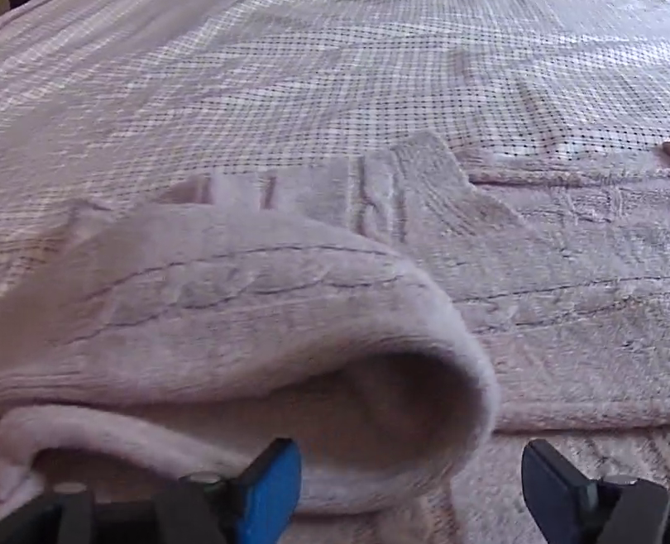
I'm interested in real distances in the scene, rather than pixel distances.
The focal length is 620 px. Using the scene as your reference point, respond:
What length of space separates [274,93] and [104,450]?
0.351m

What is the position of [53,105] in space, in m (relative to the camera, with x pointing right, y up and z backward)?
(-0.271, 0.159, -0.529)

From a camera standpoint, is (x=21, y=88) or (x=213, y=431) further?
(x=21, y=88)

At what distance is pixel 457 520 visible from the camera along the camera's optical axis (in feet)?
0.556

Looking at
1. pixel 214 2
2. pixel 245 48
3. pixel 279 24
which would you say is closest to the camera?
pixel 245 48

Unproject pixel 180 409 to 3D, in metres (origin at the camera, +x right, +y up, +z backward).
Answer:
(-0.051, -0.044, -0.193)

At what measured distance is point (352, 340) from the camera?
0.593ft

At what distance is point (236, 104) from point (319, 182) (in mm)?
168

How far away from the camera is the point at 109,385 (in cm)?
19.1

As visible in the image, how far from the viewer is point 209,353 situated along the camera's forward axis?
0.197 m

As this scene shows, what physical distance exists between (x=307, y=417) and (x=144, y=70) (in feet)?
1.570

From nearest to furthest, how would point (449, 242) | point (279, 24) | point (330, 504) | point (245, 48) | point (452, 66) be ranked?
point (330, 504), point (449, 242), point (452, 66), point (245, 48), point (279, 24)

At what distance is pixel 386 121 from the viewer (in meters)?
0.404

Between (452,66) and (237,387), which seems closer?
(237,387)

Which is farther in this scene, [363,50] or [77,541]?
[363,50]

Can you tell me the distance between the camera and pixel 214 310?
20.6 cm

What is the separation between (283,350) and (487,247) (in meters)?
0.124

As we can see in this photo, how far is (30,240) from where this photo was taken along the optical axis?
1.046 ft

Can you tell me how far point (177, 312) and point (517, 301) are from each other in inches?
5.27

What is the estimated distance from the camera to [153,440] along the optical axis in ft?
0.577

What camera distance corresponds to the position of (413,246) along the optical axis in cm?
27.8

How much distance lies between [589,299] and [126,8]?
853mm

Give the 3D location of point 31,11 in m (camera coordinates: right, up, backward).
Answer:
(-0.546, 0.457, -0.922)
